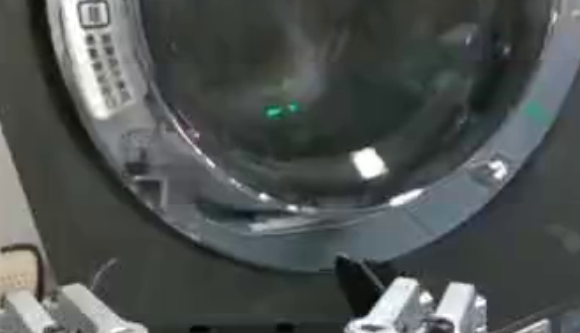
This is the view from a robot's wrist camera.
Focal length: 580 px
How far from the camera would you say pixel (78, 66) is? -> ~46.3 centimetres
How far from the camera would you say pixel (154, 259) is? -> ~54.3 centimetres
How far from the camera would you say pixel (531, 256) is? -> ~72.0 centimetres
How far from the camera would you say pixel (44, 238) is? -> ~50.0 centimetres
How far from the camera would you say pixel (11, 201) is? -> ~117.4 centimetres
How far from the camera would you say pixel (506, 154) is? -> ~60.5 centimetres
